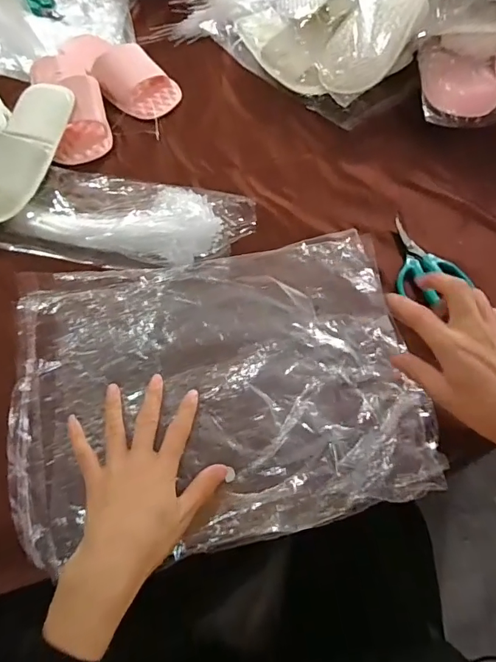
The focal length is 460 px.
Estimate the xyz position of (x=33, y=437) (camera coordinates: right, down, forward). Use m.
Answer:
(-0.197, 0.097, 0.421)

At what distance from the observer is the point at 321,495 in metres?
0.407

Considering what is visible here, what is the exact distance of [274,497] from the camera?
409 mm

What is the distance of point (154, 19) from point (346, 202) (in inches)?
20.49

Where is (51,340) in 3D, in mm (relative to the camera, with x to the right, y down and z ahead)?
(-200, 9, 465)

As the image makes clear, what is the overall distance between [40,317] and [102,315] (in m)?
0.062

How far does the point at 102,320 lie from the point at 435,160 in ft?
1.659

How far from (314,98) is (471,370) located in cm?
50.8

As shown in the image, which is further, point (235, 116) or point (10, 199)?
point (235, 116)

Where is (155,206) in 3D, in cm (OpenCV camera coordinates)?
(-10.8, -14.4, 52.6)

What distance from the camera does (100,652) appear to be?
1.024 ft

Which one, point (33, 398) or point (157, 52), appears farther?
point (157, 52)

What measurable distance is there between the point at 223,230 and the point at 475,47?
18.58 inches

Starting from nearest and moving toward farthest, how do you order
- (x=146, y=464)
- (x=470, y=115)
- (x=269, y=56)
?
(x=146, y=464) < (x=470, y=115) < (x=269, y=56)

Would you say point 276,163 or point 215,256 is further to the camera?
point 276,163

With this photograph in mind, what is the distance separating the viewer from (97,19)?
2.617 feet

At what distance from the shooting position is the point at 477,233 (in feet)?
1.860

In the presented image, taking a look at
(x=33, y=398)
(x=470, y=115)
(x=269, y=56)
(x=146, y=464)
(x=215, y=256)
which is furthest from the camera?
(x=269, y=56)

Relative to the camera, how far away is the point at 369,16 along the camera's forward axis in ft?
2.081

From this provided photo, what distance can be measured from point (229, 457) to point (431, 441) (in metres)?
0.191

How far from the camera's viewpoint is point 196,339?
47.6cm

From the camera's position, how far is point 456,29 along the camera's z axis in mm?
633

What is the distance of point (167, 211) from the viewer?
0.517m
